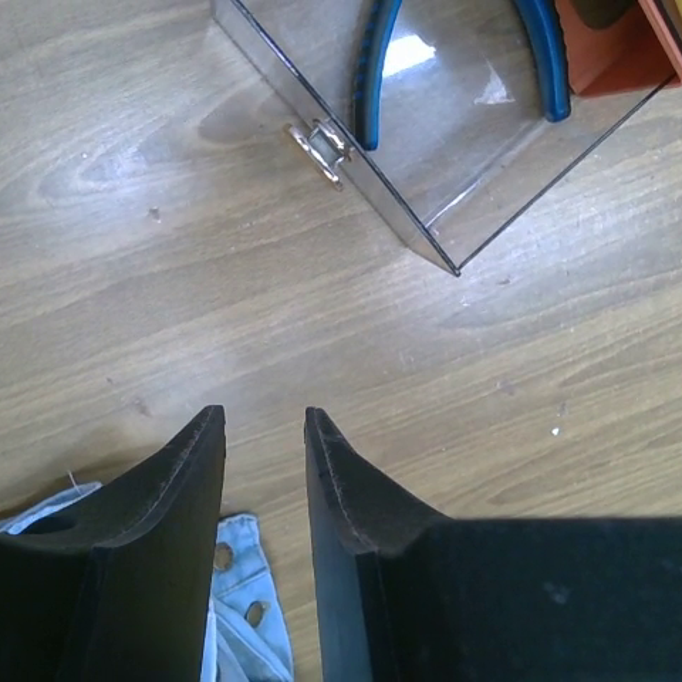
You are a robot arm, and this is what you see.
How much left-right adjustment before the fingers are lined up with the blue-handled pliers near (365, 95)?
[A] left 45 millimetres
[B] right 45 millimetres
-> [B]
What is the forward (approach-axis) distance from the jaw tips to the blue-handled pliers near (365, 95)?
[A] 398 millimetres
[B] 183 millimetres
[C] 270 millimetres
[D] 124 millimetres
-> [B]
